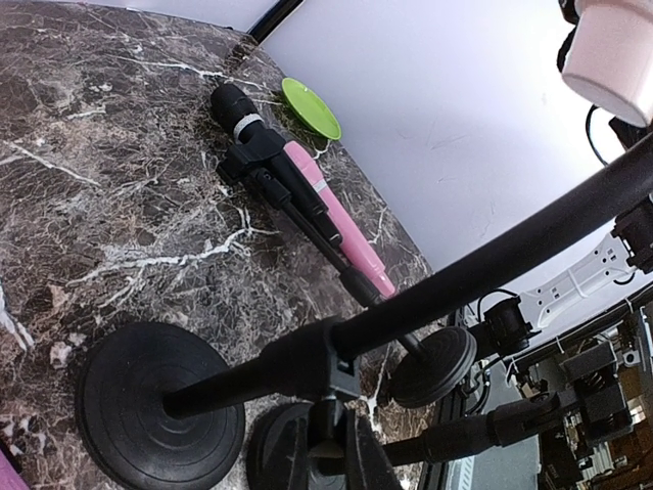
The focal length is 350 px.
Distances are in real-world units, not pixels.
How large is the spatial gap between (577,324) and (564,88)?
54.1 cm

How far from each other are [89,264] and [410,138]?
646 mm

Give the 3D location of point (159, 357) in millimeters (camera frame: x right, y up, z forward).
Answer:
(-99, -67, 185)

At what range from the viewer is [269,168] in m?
0.366

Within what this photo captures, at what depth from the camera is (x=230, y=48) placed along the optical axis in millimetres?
533

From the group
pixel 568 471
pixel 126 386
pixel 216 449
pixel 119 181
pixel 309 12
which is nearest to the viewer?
pixel 126 386

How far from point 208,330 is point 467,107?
2.087ft

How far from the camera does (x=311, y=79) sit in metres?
0.722

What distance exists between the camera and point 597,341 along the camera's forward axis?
2.167ft

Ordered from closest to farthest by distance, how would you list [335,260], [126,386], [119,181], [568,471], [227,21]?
1. [126,386]
2. [119,181]
3. [335,260]
4. [227,21]
5. [568,471]

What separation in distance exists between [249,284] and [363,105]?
543 mm

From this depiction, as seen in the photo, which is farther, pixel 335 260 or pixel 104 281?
pixel 335 260

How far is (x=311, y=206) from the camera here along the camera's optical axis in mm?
360

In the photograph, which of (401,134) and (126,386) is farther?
(401,134)

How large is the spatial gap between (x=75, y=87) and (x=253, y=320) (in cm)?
27.3

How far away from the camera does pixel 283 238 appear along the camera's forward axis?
14.68 inches

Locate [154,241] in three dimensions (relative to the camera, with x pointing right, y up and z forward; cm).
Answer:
(-13.1, 0.2, 24.5)

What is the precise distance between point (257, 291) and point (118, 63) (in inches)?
11.44

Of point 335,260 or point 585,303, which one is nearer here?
point 335,260

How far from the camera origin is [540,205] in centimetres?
64.3

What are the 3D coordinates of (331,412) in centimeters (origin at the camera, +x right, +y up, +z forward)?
(0.2, -4.9, 9.6)

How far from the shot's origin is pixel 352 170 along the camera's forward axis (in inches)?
25.13

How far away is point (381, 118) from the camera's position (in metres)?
0.703
